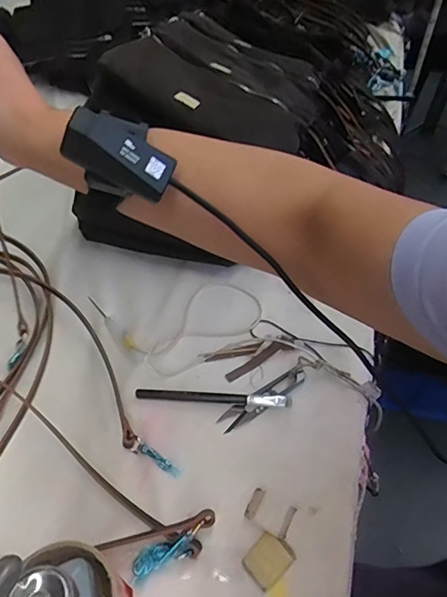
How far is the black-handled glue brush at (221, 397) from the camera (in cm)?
44.5
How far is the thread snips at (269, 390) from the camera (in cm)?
44.5
